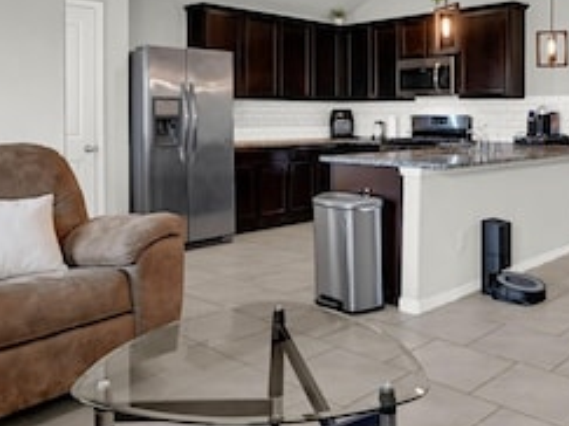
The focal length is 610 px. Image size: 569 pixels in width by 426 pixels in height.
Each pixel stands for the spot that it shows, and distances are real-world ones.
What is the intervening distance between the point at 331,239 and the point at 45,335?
5.83 feet

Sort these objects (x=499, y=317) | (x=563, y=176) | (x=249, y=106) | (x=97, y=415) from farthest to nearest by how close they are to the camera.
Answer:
(x=249, y=106), (x=563, y=176), (x=499, y=317), (x=97, y=415)

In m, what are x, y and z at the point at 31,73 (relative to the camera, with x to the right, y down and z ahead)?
(-1.39, -0.80, 3.44)

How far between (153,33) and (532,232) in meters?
4.03

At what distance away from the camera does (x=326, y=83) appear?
721 cm

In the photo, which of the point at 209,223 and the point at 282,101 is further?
the point at 282,101

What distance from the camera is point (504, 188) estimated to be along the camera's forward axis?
425 centimetres

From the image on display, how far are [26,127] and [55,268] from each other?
3.60 feet

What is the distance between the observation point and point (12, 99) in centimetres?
340

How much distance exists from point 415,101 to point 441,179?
11.5 feet

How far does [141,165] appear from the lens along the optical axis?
17.3 feet

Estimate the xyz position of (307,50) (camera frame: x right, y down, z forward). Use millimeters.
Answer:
(292, -1945, 6957)

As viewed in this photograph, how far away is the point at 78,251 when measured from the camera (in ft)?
9.48

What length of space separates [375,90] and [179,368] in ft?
18.4

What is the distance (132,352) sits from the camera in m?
2.06

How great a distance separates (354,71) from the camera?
7288 millimetres

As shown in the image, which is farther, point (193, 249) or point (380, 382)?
point (193, 249)

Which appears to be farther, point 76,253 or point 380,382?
point 76,253

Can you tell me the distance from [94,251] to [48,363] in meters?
0.53

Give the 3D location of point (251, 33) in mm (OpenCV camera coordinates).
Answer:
(-337, -1957, 6387)

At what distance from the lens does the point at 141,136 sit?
17.2 feet

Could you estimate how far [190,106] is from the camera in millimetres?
5401

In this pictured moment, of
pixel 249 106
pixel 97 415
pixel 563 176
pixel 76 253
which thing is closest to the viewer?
pixel 97 415
